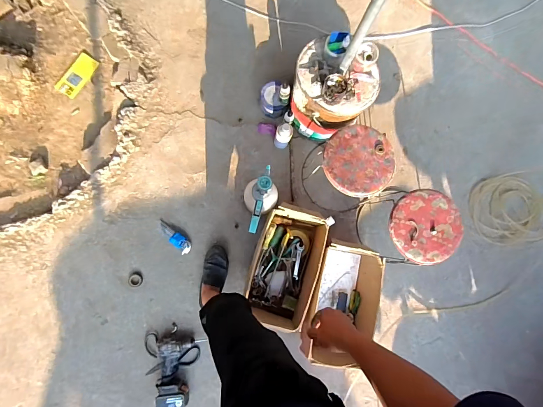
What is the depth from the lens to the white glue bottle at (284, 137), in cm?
124.4
